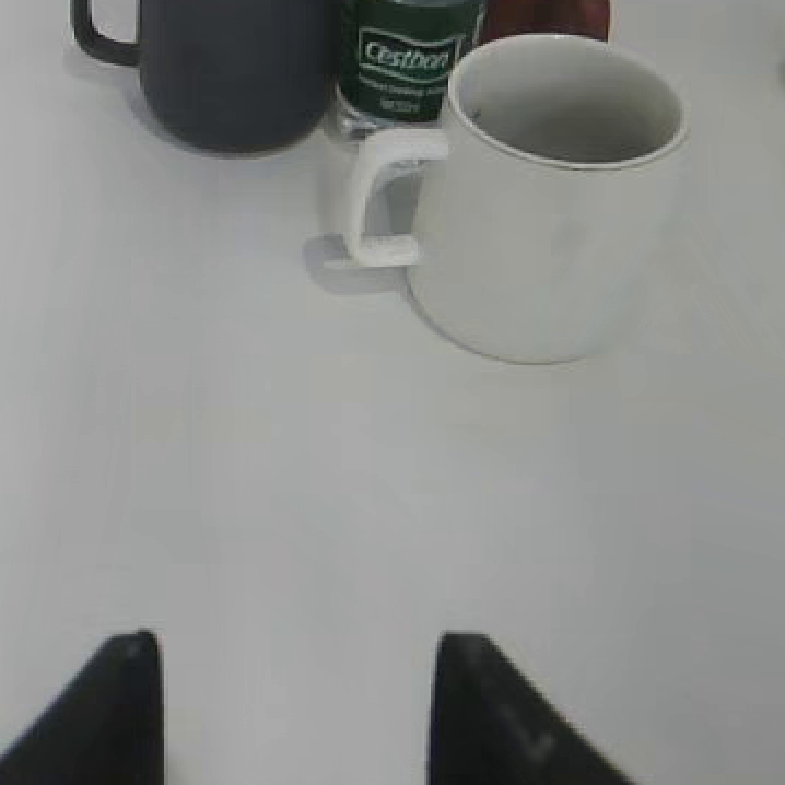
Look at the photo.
Query: After rotating the frame by 180°, which direction from the handle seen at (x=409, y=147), left or right, would you look to find the cup?
Result: left
Query: If the image were flipped left-to-right, on which side of the cup would the handle be, right or left?
Result: right
